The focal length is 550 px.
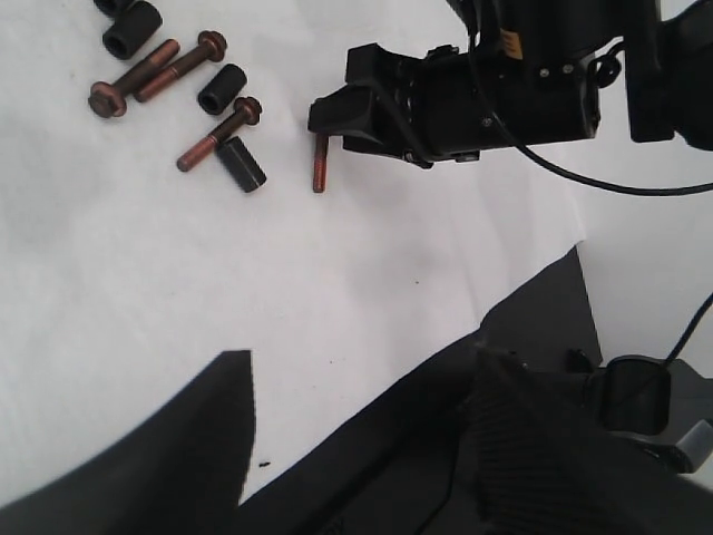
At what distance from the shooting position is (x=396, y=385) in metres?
0.453

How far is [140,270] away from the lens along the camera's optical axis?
1.012ft

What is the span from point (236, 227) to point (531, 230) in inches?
17.74

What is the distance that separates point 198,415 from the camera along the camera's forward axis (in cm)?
8.8

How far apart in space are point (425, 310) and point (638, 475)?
0.429m

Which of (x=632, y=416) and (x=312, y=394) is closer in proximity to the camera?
(x=312, y=394)

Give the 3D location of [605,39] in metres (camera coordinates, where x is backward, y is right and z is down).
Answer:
(-0.286, 0.128, -0.105)

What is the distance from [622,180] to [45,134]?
71.3 cm

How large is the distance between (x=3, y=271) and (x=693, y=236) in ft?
2.509

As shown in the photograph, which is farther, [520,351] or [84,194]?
[520,351]

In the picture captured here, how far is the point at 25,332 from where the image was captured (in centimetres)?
26.2

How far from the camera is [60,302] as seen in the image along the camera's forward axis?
0.903ft

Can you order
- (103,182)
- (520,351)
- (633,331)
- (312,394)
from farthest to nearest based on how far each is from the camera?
(633,331) > (520,351) > (312,394) > (103,182)

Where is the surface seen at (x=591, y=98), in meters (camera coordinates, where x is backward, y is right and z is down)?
(-0.317, 0.134, -0.083)

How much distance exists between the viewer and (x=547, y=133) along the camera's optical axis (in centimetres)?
32.7

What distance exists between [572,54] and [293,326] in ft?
0.789

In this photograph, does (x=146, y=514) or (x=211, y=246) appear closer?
(x=146, y=514)

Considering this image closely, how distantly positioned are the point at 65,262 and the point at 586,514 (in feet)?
0.912

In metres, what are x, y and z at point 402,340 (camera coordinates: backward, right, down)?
(-0.469, 0.039, 0.083)

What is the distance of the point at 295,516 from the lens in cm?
35.9

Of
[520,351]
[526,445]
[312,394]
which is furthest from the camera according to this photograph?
[520,351]

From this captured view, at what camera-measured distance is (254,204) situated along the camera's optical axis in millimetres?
375

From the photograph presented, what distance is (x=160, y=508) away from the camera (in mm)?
64
